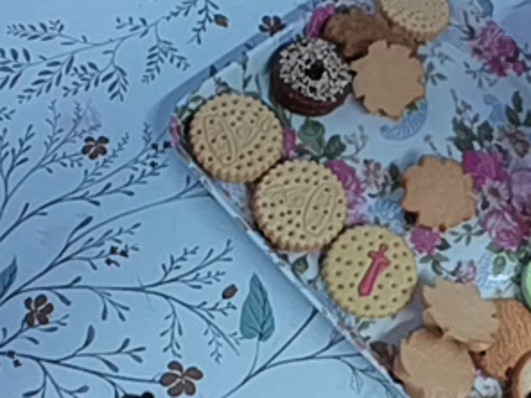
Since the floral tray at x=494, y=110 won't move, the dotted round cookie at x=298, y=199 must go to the right in the image to meet it.
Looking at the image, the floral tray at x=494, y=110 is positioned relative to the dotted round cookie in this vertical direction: up.
